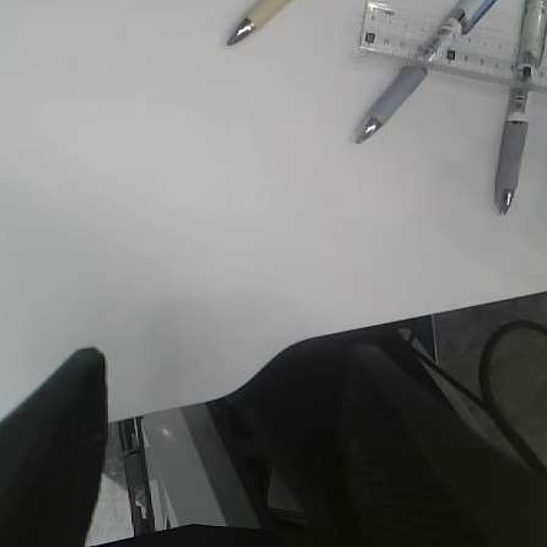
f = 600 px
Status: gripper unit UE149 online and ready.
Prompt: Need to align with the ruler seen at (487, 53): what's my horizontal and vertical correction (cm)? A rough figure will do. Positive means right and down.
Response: (16, -4)

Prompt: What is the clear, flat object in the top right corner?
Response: It is a transparent ruler.

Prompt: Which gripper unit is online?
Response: The gripper unit online is UE149.

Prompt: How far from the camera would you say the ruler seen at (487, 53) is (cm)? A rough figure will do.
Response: 36

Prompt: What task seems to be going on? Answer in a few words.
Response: Handling stationery on a table

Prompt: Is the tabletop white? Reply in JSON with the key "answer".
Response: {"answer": "yes"}

